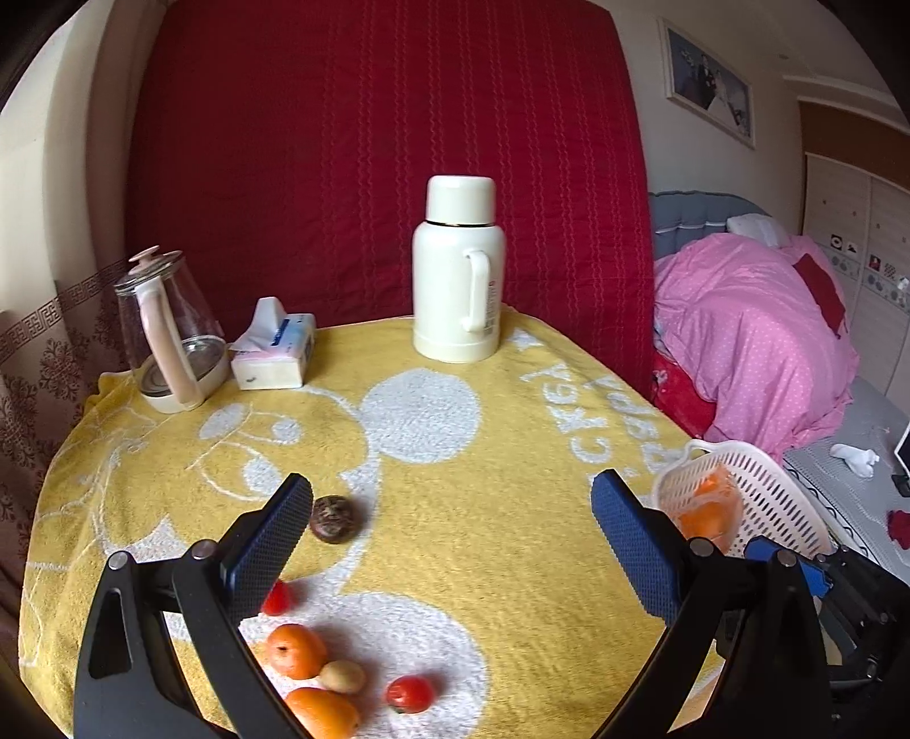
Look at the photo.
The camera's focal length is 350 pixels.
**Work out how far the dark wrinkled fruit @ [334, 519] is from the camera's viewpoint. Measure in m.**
Roughly 0.242 metres.

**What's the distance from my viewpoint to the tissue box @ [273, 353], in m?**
Roughly 0.395 metres.

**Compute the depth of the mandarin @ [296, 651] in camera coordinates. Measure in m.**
About 0.142 metres from the camera.

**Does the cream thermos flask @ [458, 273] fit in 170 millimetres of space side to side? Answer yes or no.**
yes

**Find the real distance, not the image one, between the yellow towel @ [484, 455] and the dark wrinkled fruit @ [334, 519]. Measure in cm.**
15.5 centimetres

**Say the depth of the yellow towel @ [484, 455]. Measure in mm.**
The camera is 332 millimetres from the yellow towel @ [484, 455].

